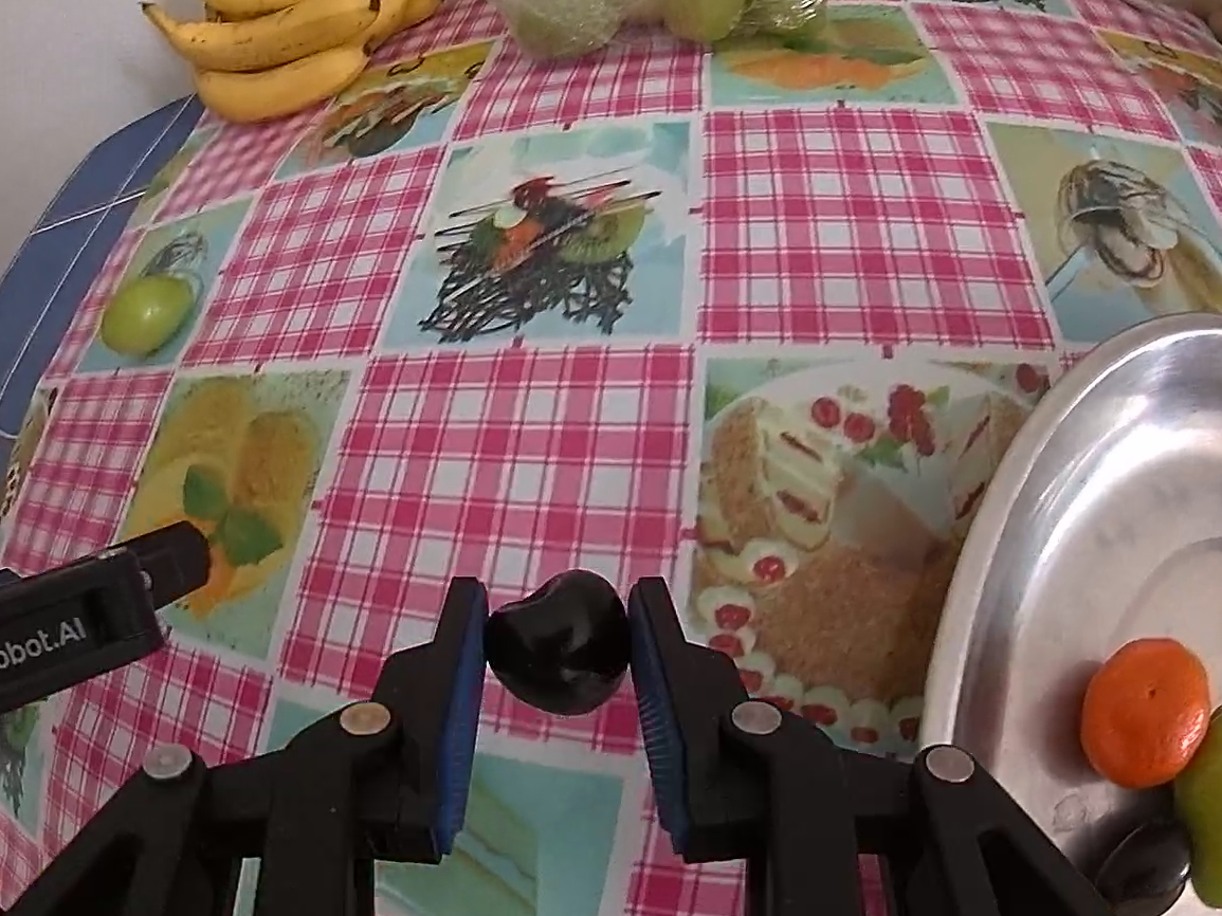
[request] Distance of the small dark glossy plum at column 557, row 641 relative to the pink checked tablecloth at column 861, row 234 (cm)?
[reply] 17.5
[request] How much jaw opening does the small dark glossy plum require (cm)?
[reply] 2.6
[request] What's the distance to the small dark glossy plum from the camera position (cm)?
[reply] 10.9
